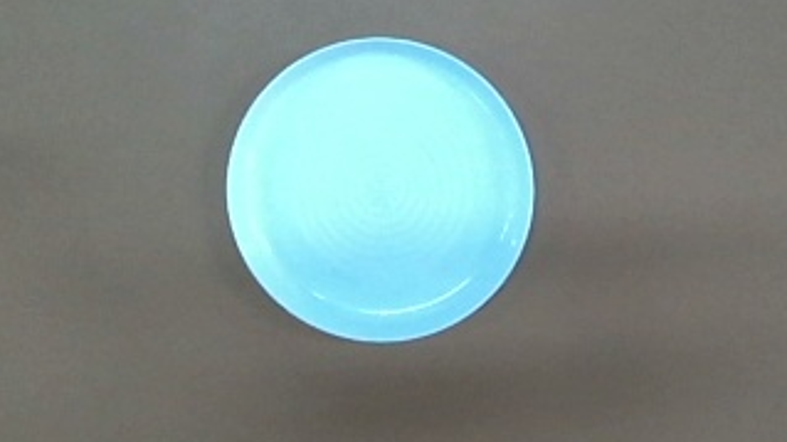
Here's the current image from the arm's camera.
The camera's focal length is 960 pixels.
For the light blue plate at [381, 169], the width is 0.183 m.
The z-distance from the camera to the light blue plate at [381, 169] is 0.583 m.
